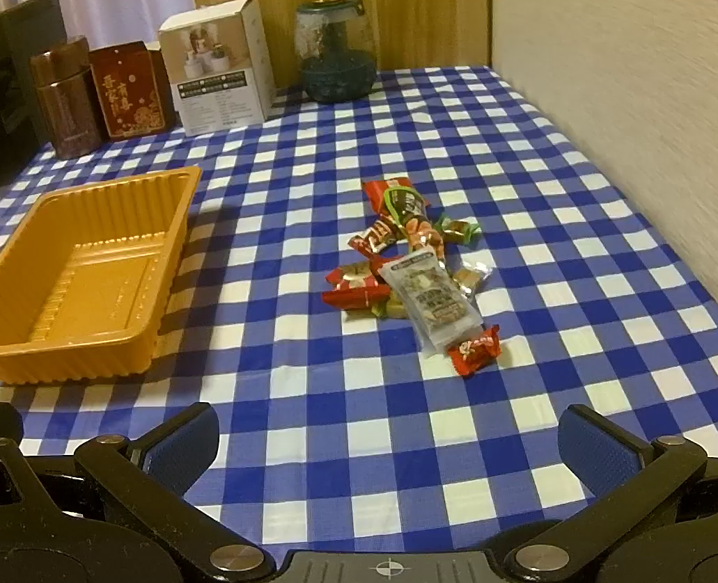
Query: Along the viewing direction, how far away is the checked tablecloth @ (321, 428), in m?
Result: 0.336m
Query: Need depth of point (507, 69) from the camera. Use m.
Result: 0.782m
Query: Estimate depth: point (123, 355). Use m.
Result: 0.357m
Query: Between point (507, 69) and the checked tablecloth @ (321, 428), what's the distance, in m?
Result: 0.693m
